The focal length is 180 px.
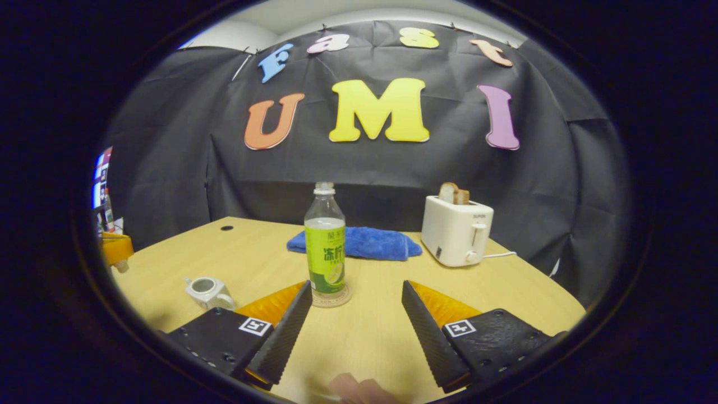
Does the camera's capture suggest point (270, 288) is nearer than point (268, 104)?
Yes

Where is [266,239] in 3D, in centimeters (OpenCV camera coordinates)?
(-30.4, 12.2, 51.7)

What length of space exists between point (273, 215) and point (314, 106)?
555 millimetres

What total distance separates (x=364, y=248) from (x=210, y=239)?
1.808 ft

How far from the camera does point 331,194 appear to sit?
0.259 m

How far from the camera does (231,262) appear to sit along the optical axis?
34.9 centimetres

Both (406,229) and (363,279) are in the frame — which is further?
(406,229)

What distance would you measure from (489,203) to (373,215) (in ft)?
1.406

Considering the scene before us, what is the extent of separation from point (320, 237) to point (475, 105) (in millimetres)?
697

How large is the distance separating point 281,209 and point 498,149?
87.5 cm

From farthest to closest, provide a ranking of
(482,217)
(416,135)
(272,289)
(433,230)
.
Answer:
(416,135) → (433,230) → (482,217) → (272,289)

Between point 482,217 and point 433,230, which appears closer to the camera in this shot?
point 482,217

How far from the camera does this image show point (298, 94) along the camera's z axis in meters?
0.636

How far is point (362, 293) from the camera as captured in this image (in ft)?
0.960

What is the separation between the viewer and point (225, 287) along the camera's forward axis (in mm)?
190

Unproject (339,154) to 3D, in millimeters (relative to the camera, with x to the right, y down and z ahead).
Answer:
(-76, -214, 623)

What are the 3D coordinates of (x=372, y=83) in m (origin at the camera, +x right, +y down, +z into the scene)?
(0.048, -0.558, 0.560)

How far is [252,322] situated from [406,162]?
600 mm

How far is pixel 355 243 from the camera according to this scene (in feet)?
1.526

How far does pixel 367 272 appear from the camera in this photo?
369 mm

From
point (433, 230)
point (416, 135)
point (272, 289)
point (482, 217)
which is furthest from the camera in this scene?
point (416, 135)

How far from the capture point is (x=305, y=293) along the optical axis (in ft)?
0.399

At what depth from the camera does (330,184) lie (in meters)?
0.262
